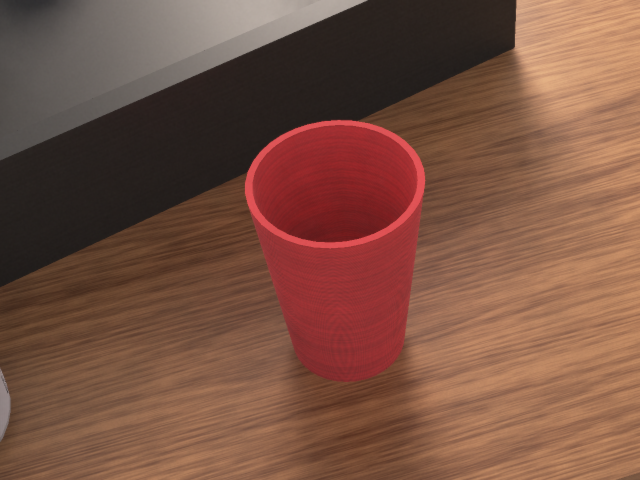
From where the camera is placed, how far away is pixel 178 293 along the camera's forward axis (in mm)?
672

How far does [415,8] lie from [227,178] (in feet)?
0.42

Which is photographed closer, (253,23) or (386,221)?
(386,221)

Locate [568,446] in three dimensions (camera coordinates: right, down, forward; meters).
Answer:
(0.106, 0.088, 0.598)

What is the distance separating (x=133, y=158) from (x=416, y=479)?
0.21 meters

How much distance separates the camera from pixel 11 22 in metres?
0.82

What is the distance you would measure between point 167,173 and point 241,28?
140mm

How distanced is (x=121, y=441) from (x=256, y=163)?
0.14m

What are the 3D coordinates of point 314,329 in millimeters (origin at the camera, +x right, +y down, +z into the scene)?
(-2, 38, 599)

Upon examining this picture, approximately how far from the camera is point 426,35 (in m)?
0.73

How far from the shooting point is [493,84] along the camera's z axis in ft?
2.48

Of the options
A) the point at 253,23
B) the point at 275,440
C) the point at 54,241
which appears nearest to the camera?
the point at 275,440

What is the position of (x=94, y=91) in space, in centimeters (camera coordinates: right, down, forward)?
(-12.4, -8.1, 77.2)

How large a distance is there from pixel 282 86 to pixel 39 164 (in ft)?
0.42

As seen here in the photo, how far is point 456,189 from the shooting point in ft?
2.31

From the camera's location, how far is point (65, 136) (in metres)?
0.65

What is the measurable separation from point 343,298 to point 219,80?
0.499 ft

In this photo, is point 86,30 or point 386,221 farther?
point 86,30

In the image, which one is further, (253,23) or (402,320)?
(253,23)

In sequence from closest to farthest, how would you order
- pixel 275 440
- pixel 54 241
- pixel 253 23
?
pixel 275 440
pixel 54 241
pixel 253 23

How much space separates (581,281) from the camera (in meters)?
0.66

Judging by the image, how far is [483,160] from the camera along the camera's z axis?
718mm

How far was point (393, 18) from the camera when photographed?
0.71m
